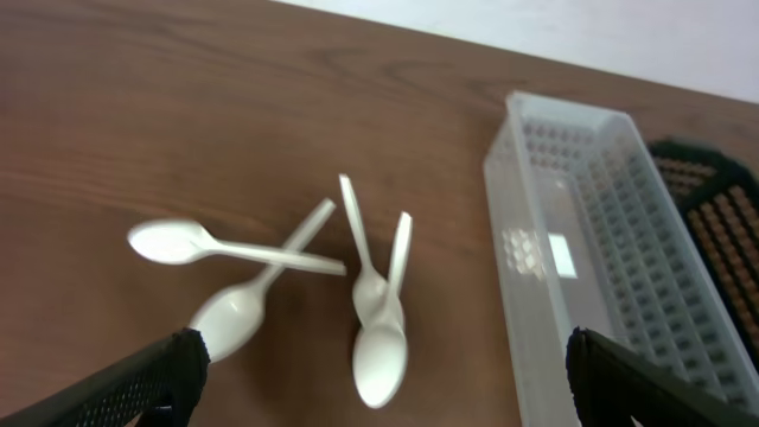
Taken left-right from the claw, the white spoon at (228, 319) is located 0.108 m to the left.
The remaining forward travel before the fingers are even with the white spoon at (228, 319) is 0.139 m.
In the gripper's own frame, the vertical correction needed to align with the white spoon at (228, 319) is 0.113 m down.
